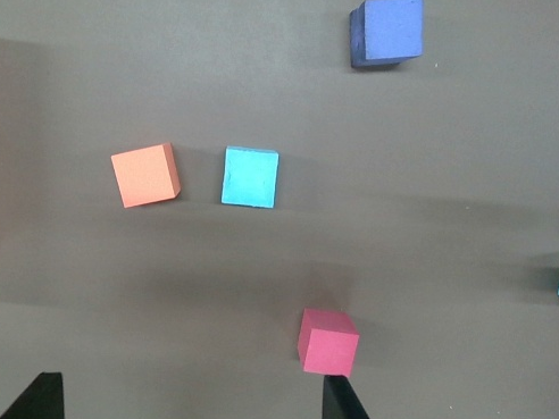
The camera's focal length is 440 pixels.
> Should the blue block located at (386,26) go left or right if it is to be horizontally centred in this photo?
Left.
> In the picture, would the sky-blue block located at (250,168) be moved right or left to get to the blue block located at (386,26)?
Right.
